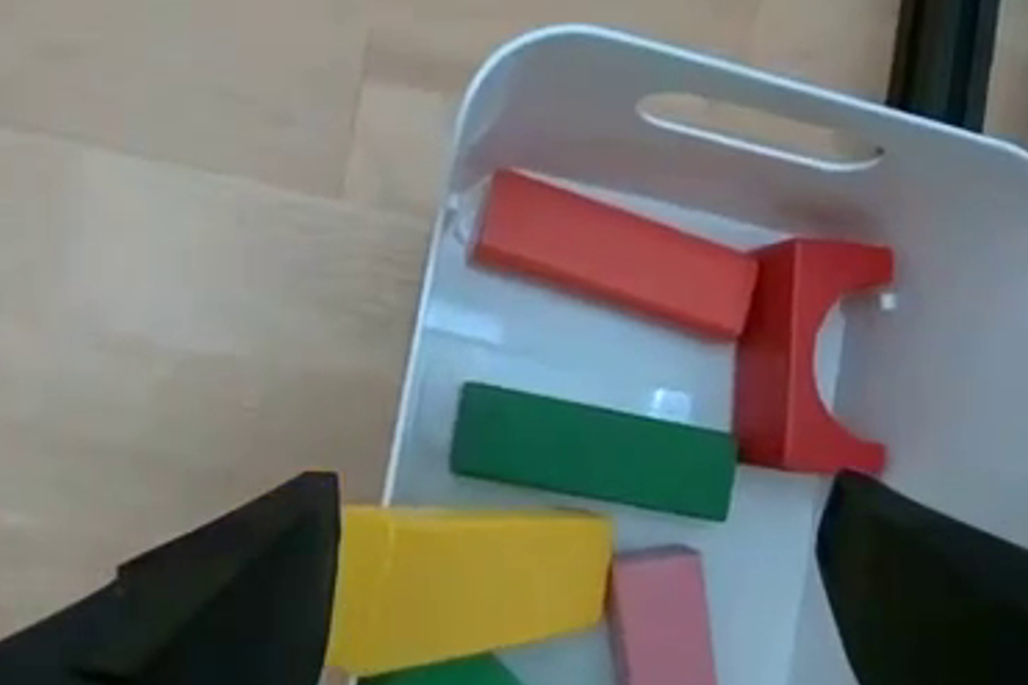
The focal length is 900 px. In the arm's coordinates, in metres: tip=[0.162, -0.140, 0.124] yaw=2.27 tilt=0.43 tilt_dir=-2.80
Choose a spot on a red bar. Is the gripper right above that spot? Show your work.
Red bar: at (561, 237)
Where the gripper would land: (472, 440)
Gap right in the image ~ 0.023 m
Gap up in the image ~ 0.054 m
Image right, in the arm's axes = (cos(yaw), sin(yaw)) = (cos(2.27), sin(2.27)) = (-0.644, 0.765)
Image up, in the arm's axes = (-sin(yaw), cos(yaw)) = (-0.765, -0.644)
Move = gap right * image right + gap up * image up = 0.023 * (-0.644, 0.765) + 0.054 * (-0.765, -0.644) = (-0.056, -0.017) m
Target = tip + move = (0.162, -0.140) + (-0.056, -0.017) = (0.106, -0.157) m
Length of the move = sqrt((-0.056)**2 + (-0.017)**2) = 0.059 m
Lined up (within 0.02 m)? 0.059 >= 0.02, so no
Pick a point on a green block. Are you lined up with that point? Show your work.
Green block: at (541, 442)
Where the gripper would land: (472, 440)
Gap right in the image ~ 0.018 m
Gap up in the image ~ -0.001 m
Image right, in the arm's axes = (cos(yaw), sin(yaw)) = (cos(2.27), sin(2.27)) = (-0.644, 0.765)
Image up, in the arm's axes = (-sin(yaw), cos(yaw)) = (-0.765, -0.644)
Move = gap right * image right + gap up * image up = 0.018 * (-0.644, 0.765) + (-0.001) * (-0.765, -0.644) = (-0.011, 0.014) m
Target = tip + move = (0.162, -0.140) + (-0.011, 0.014) = (0.151, -0.126) m
Length of the move = sqrt((-0.011)**2 + 0.014**2) = 0.018 m
Lined up (within 0.02 m)? 0.018 < 0.02, so yes
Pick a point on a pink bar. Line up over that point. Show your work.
Pink bar: at (658, 611)
Where the gripper would land: (472, 440)
Gap right in the image ~ 0.049 m
Gap up in the image ~ -0.045 m
Image right, in the arm's axes = (cos(yaw), sin(yaw)) = (cos(2.27), sin(2.27)) = (-0.644, 0.765)
Image up, in the arm's axes = (-sin(yaw), cos(yaw)) = (-0.765, -0.644)
Move = gap right * image right + gap up * image up = 0.049 * (-0.644, 0.765) + (-0.045) * (-0.765, -0.644) = (0.003, 0.066) m
Target = tip + move = (0.162, -0.140) + (0.003, 0.066) = (0.165, -0.074) m
Length of the move = sqrt(0.003**2 + 0.066**2) = 0.066 m
Lined up to begin with (within 0.02 m)? 0.066 >= 0.02, so no
